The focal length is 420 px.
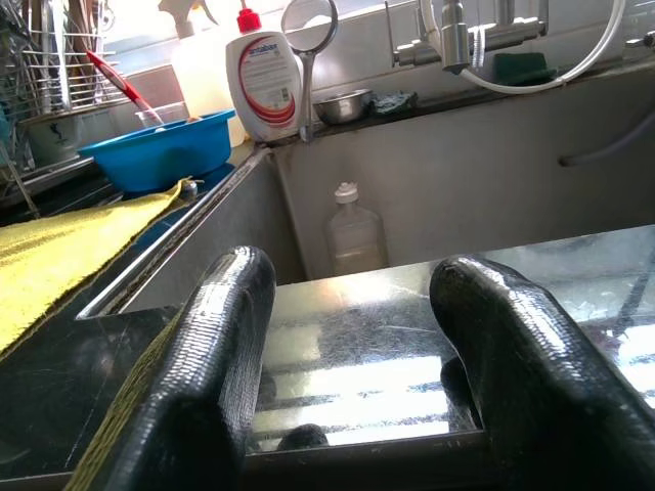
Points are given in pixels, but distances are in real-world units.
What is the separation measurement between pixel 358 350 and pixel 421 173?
0.480 meters

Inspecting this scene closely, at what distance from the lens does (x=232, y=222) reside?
0.373 meters

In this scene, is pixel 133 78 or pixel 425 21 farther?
pixel 133 78

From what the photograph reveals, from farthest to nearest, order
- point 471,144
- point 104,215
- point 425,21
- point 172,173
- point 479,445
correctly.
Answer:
1. point 471,144
2. point 425,21
3. point 172,173
4. point 104,215
5. point 479,445

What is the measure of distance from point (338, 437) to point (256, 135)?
50.8 cm

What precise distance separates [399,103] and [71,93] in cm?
38.9

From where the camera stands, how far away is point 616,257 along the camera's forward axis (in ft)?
0.410

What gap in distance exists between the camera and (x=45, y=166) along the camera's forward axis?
0.507 meters

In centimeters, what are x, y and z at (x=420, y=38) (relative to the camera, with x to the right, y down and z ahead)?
(10.8, -25.8, 51.0)

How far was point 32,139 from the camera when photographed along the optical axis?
1.560 feet

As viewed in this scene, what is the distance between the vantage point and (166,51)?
56.8 cm

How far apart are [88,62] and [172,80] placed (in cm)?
10.2

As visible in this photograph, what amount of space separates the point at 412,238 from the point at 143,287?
440mm

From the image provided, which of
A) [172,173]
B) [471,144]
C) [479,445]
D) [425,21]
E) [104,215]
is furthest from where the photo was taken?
[471,144]

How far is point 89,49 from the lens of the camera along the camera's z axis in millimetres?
516

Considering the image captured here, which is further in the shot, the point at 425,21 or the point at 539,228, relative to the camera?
the point at 539,228

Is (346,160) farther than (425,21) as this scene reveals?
Yes

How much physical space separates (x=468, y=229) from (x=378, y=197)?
0.454 feet

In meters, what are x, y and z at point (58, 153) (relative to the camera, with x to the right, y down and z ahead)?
(-0.341, -0.115, 0.508)

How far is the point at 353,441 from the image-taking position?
8.8 cm

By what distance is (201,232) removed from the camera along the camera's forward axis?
1.009 feet

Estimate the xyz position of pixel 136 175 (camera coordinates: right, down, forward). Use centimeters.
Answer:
(-19.6, -7.1, 41.0)

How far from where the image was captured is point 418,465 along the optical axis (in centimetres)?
8.3
